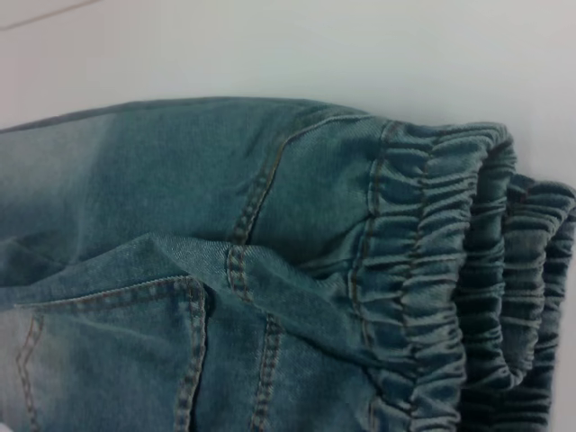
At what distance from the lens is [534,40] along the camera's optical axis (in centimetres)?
24.6

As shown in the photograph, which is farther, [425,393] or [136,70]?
[136,70]

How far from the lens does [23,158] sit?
0.402 meters

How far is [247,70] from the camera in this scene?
328mm

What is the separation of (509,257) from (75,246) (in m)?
0.248

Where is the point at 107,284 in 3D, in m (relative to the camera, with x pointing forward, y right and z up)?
(0.281, -0.096, -0.035)

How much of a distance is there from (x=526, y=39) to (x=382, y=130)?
91 mm

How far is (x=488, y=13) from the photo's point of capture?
26.1 centimetres

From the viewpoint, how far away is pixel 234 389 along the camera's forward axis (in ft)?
0.811

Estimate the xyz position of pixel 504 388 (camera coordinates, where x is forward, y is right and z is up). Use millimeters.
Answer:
(188, 72, -59)

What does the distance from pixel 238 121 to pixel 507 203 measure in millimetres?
141

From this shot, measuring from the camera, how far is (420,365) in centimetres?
18.7

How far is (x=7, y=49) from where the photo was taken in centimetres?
47.7

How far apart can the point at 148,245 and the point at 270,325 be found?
0.253ft

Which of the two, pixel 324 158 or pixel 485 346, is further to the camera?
pixel 324 158

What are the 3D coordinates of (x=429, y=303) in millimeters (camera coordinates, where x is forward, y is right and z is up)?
(183, 46, -29)

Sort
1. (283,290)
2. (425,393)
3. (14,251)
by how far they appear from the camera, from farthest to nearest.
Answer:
(14,251) → (283,290) → (425,393)

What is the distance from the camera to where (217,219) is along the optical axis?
27.7 centimetres

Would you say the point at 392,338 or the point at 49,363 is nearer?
the point at 392,338

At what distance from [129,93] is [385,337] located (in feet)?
0.867

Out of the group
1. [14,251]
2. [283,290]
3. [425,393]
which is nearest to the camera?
[425,393]

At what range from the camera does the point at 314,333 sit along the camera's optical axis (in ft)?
0.732
